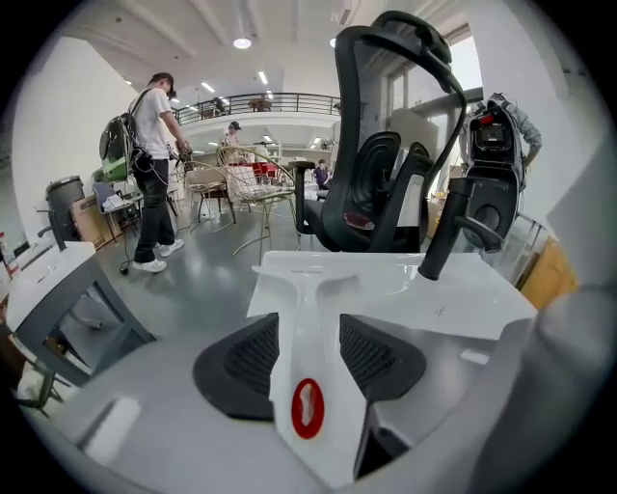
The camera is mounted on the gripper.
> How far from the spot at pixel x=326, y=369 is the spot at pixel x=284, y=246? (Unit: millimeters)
1194 mm
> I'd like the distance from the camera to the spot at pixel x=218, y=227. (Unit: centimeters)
157.7 cm
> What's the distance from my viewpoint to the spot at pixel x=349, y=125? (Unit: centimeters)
29.5 cm
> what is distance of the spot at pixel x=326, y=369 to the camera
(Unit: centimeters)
10.9 cm
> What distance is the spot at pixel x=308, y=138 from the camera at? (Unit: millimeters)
4734 mm
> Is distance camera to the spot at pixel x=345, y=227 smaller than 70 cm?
yes
